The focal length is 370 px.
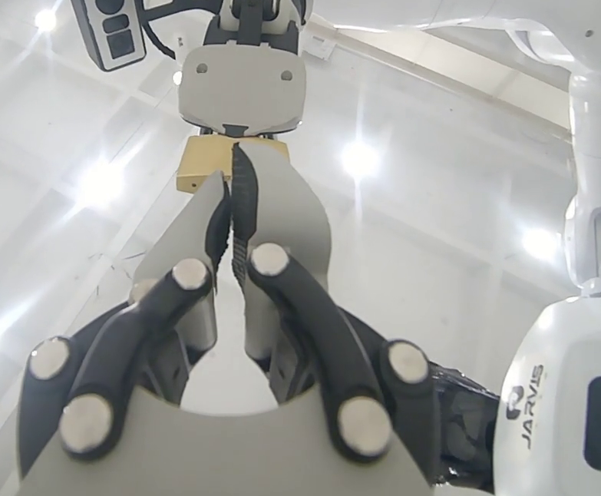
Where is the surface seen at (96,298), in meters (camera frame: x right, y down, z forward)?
(-2.022, 0.537, 3.536)

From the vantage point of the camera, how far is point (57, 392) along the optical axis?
0.07m

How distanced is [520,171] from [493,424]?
163.77 inches

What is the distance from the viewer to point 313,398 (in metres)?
0.07

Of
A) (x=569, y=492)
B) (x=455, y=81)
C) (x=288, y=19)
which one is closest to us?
(x=288, y=19)

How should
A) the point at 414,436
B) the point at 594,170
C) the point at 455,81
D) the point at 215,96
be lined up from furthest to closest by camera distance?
the point at 455,81, the point at 594,170, the point at 215,96, the point at 414,436

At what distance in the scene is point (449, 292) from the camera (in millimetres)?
3805

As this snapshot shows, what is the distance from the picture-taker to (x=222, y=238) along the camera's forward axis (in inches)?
4.14

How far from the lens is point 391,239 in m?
3.79

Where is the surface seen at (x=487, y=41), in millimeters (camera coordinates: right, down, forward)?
(2032, -2185, 3911)

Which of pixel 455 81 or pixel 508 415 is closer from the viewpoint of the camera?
pixel 508 415

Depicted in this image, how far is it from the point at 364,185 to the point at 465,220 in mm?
1019

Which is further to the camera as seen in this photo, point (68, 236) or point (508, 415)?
point (68, 236)

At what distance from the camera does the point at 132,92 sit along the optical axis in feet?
12.41

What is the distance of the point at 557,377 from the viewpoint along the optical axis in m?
0.37

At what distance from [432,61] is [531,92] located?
1040 mm

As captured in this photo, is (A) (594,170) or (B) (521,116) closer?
(A) (594,170)

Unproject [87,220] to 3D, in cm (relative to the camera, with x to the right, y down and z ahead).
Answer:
(-217.7, -24.1, 352.3)

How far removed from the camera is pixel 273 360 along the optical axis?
0.307 ft

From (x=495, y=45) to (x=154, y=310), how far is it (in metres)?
4.90

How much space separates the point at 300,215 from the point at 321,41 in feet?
15.00

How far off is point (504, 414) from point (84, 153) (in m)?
4.20

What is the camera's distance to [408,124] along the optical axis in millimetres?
4019
